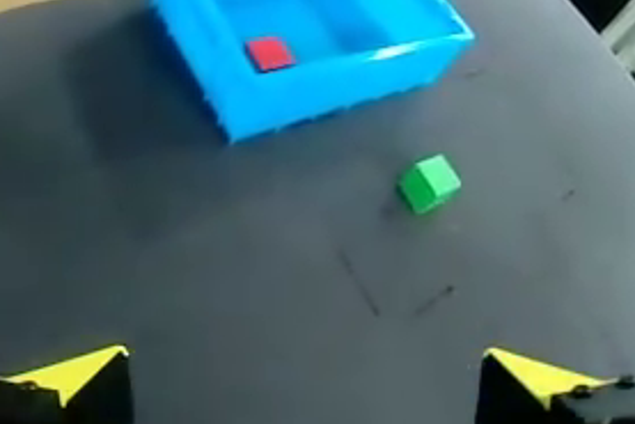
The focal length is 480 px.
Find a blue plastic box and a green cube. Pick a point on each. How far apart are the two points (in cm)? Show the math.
Blue plastic box: at (319, 97), depth ≈ 34.2 cm
Green cube: at (427, 179), depth ≈ 33.9 cm
Gap in the image plane ≈ 9.7 cm
Depth gap = 34.2 − 33.9 = 0.3 cm
Total distance = √(gap in the image plane² + depth gap²) = √(9.7² + 0.3²) = 9.7 cm
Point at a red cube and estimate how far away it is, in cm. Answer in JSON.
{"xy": [271, 53], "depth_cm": 34.6}
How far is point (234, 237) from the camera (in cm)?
30.0
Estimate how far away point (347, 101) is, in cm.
37.8
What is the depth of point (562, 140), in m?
0.481
